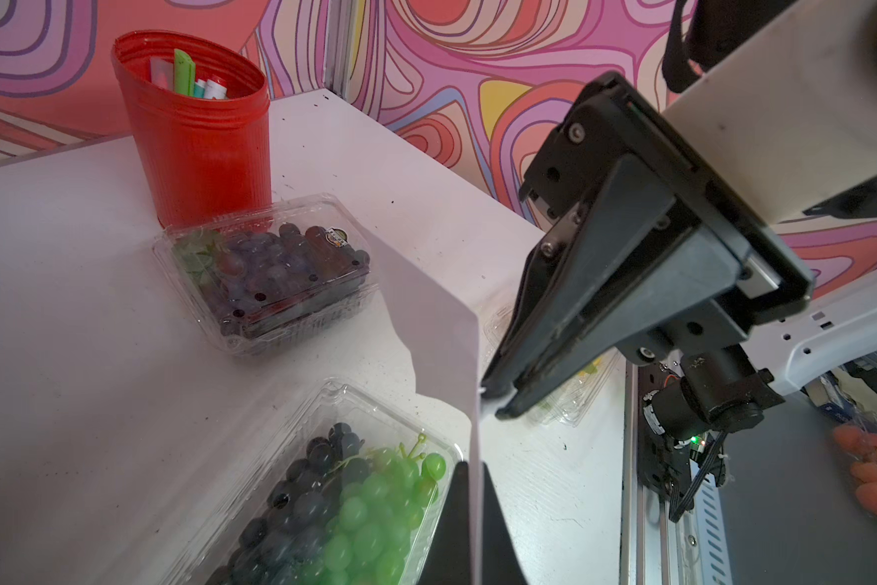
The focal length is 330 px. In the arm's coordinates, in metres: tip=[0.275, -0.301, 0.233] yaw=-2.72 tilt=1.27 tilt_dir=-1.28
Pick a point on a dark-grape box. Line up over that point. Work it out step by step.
Dark-grape box: at (267, 278)
Spot straight below the gripper: (366, 569)
Gap right in the image ~ -0.125 m
Gap up in the image ~ 0.179 m
Image right, in the arm's axes = (cos(yaw), sin(yaw)) = (cos(-2.72), sin(-2.72)) = (-0.912, -0.409)
Image up, in the arm's axes = (-sin(yaw), cos(yaw)) = (0.409, -0.912)
Move = gap right * image right + gap up * image up = -0.125 * (-0.912, -0.409) + 0.179 * (0.409, -0.912) = (0.187, -0.112) m
Target = tip + move = (0.275, -0.301) + (0.187, -0.112) = (0.462, -0.413) m
Length of the move = sqrt(0.187**2 + (-0.112)**2) = 0.218 m
Lined up already (within 0.02 m)? 0.218 >= 0.02, so no
